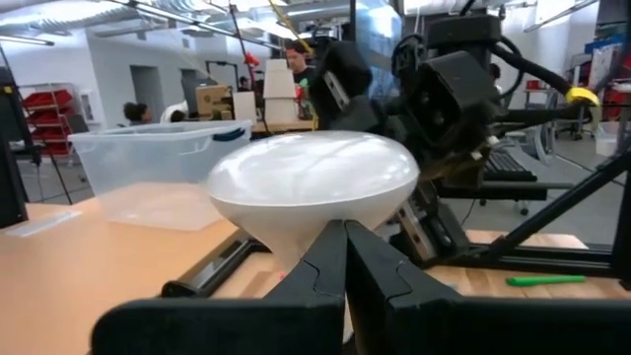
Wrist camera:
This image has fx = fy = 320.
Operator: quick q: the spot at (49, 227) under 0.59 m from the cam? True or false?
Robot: false
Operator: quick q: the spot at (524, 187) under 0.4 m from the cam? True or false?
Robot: false
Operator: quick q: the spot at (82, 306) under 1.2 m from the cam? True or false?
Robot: true
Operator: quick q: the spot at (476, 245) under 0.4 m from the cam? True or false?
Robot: false
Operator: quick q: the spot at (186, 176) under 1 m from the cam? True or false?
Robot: true
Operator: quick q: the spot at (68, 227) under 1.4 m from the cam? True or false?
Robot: true
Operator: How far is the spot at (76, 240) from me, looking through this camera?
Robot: 0.751 m
